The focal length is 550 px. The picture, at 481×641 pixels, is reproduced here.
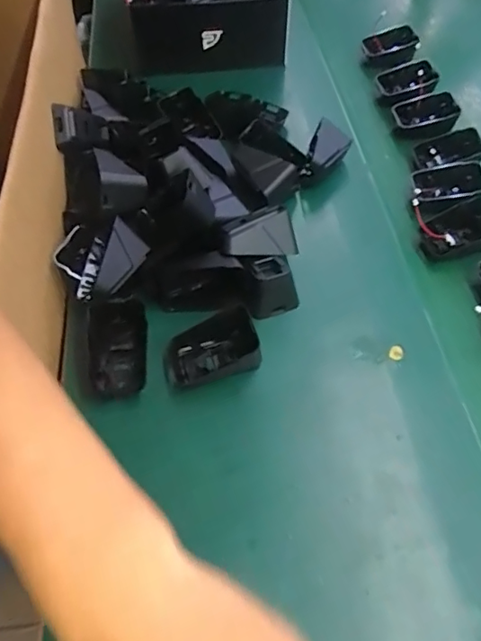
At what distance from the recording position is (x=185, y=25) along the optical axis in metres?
0.61

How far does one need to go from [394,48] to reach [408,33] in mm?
36

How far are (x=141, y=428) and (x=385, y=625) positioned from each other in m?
0.19

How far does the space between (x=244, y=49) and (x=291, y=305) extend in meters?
0.37

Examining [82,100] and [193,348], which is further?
[82,100]

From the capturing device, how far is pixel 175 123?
56.5 cm

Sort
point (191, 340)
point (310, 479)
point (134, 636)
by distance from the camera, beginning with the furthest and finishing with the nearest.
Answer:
point (191, 340) > point (310, 479) > point (134, 636)

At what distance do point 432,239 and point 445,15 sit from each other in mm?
915

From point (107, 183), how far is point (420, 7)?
45.94 inches

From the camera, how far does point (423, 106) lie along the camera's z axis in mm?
594

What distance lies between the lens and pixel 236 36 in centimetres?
62.6

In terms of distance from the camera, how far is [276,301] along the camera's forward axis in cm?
45.7

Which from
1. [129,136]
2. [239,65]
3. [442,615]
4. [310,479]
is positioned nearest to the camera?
[442,615]

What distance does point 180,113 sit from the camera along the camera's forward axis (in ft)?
1.84

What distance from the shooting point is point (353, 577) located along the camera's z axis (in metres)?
0.35

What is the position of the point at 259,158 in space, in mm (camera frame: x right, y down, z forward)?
(18, -155, 507)

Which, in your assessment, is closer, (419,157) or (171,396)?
(171,396)

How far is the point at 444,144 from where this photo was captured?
1.834 ft

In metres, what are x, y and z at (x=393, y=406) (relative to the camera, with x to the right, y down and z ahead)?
(0.114, 0.063, 0.414)

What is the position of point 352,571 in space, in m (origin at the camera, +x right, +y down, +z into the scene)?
(0.070, 0.153, 0.354)

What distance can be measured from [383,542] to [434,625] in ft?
0.16

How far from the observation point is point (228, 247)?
44.8cm
